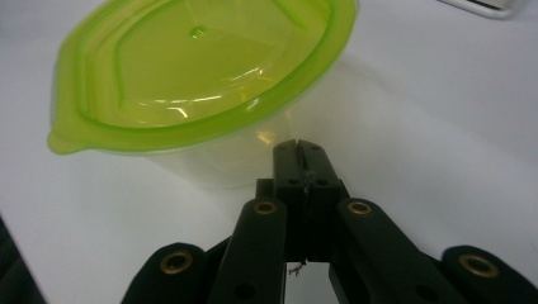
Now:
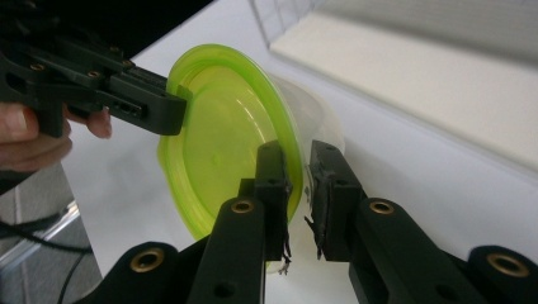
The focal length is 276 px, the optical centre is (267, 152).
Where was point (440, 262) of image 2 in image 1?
on the gripper
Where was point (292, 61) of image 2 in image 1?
out of view
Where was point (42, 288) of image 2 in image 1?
out of view
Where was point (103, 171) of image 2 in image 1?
out of view
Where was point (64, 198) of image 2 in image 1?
out of view
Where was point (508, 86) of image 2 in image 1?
out of view
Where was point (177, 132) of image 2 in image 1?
moved
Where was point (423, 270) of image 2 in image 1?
on the gripper
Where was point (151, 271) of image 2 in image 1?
on the gripper
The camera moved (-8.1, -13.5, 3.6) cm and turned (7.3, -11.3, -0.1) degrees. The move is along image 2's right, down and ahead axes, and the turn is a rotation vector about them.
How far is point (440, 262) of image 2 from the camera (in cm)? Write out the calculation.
In image 1: it moves with the camera, so can't triangulate
Depth by eye ≈ 5.2 cm
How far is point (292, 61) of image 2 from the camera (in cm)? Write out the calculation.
In image 1: out of view, so can't triangulate
Depth by eye ≈ 30.4 cm
